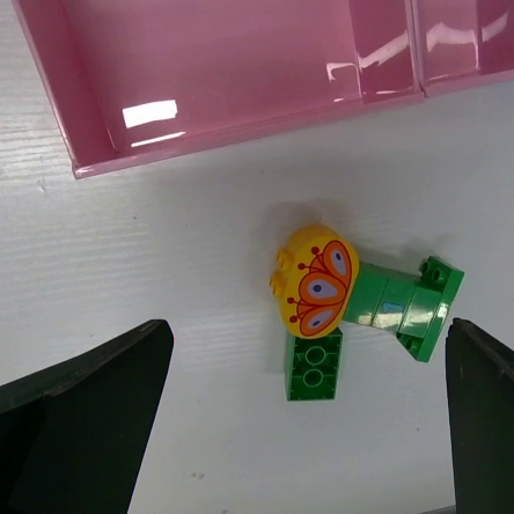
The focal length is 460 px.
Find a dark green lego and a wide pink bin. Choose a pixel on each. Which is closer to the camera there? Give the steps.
Dark green lego: at (311, 369), depth ≈ 28.8 cm
Wide pink bin: at (152, 80), depth ≈ 23.5 cm
Compare the depths: 23.5 < 28.8
Closer: wide pink bin
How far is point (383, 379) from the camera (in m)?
0.327
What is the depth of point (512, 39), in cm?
23.5
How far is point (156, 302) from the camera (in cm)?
27.5
